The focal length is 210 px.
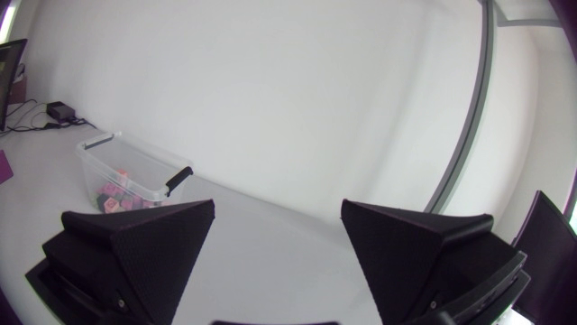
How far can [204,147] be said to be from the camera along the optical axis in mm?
743

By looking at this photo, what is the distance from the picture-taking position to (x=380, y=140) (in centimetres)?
71.9

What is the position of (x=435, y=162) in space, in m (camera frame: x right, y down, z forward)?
(0.700, 0.045, 0.737)

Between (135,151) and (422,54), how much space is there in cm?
106.2

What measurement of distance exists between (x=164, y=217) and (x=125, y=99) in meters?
0.93

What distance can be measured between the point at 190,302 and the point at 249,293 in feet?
0.44

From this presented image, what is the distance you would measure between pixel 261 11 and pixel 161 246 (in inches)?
29.71

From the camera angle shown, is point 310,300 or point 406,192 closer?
point 310,300

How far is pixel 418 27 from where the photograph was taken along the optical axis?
0.58 metres

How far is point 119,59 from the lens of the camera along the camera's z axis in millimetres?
637

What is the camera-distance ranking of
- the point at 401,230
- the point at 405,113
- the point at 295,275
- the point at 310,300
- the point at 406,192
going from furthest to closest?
the point at 406,192
the point at 405,113
the point at 295,275
the point at 310,300
the point at 401,230

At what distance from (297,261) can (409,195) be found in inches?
23.82

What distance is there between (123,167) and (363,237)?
0.65 m

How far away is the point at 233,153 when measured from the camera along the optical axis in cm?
74.8

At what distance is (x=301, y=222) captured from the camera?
73.3 centimetres

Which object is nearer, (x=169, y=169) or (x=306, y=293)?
(x=306, y=293)

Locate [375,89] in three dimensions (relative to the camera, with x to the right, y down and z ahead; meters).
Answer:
(0.346, -0.227, 0.667)

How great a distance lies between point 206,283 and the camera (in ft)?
1.17

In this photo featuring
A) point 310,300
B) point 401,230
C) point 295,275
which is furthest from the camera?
point 295,275

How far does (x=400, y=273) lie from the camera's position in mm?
57

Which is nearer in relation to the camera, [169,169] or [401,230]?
[401,230]

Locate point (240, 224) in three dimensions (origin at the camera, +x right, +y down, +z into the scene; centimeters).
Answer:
(-12.4, 22.4, 60.1)

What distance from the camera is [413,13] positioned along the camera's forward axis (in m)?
0.56
